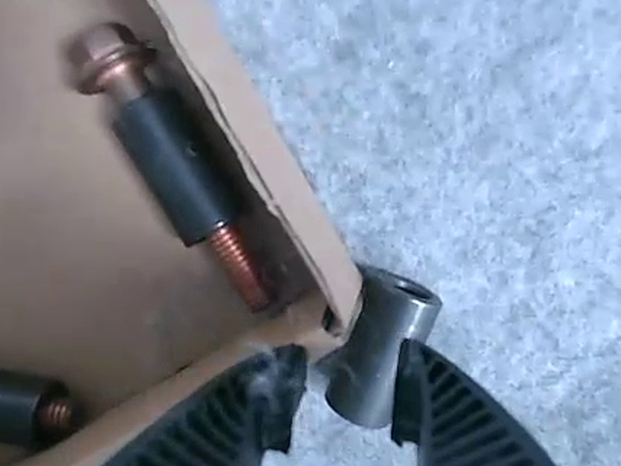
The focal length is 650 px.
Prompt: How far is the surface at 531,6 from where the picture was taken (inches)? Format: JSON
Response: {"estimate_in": 5}

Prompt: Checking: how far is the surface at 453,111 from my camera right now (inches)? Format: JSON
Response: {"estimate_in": 5}

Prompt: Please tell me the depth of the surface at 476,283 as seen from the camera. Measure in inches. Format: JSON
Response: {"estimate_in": 5}

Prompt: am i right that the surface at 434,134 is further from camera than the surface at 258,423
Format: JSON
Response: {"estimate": true}

